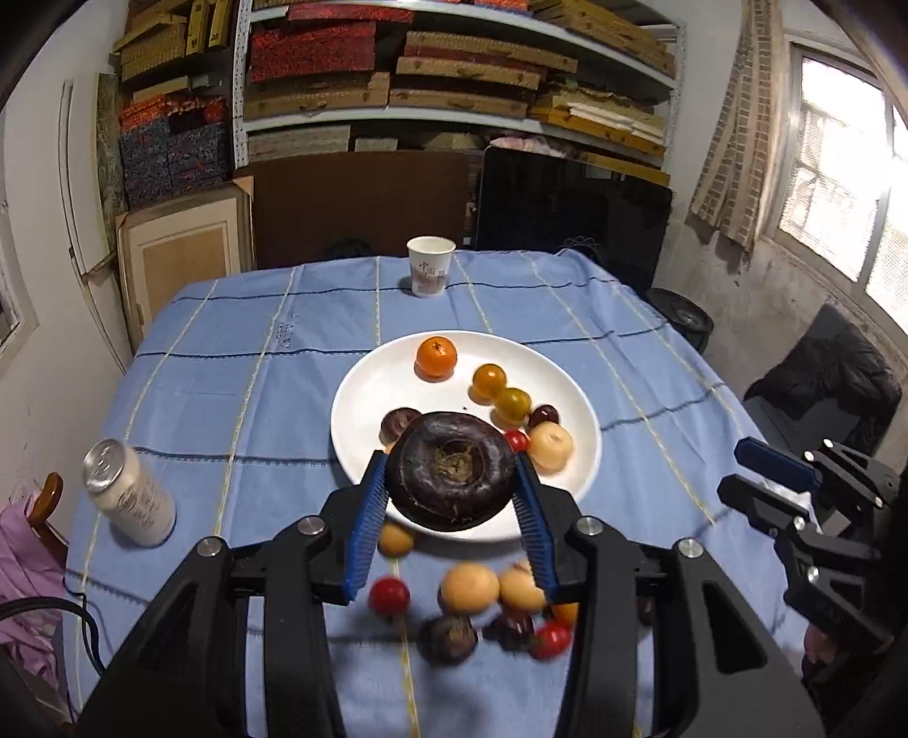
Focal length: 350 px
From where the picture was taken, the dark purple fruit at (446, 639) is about 18.3 cm away.
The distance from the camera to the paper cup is 48.6 cm.
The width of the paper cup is 5.8 cm.
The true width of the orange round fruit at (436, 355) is 4.4 cm.
